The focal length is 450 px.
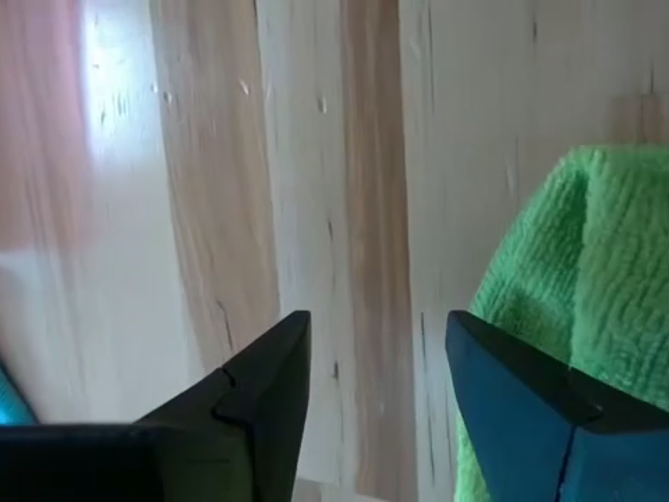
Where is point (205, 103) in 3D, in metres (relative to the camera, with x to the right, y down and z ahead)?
(-0.041, -0.047, 0.146)

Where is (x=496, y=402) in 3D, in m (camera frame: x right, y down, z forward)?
(0.029, 0.027, 0.078)

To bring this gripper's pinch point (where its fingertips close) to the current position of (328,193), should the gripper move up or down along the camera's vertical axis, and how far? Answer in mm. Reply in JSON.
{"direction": "up", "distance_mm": 37}

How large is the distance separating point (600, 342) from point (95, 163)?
0.18 metres

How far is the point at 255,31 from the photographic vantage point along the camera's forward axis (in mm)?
133

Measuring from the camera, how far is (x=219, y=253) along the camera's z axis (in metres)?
0.15

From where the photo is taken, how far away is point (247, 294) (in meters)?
0.15

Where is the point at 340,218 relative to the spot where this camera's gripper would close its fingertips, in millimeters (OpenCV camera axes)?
(-11, -29, 20)

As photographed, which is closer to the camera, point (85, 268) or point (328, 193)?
point (328, 193)

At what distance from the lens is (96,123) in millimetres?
171

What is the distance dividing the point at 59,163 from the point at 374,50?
14.1 cm

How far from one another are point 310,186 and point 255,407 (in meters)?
0.08

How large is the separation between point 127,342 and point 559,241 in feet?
0.53

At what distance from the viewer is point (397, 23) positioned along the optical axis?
0.373 feet

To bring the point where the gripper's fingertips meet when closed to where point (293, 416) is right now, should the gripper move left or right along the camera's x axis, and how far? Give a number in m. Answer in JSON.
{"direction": "left", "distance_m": 0.020}

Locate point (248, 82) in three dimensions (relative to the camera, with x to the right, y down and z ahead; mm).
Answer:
(-26, -51, 137)

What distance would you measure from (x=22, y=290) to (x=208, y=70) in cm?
14.7

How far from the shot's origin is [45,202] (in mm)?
194

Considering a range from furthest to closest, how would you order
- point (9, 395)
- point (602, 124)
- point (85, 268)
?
point (9, 395)
point (85, 268)
point (602, 124)

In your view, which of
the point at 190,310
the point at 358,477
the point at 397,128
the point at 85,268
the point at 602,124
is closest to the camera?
the point at 602,124

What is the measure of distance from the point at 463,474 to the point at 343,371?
4.3 cm

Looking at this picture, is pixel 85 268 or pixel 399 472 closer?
pixel 399 472

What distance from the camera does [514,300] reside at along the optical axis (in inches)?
3.83

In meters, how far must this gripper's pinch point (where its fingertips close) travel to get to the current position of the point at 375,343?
0.02

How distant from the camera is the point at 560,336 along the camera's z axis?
93mm

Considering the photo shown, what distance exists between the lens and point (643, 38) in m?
0.09

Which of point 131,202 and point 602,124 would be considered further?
point 131,202
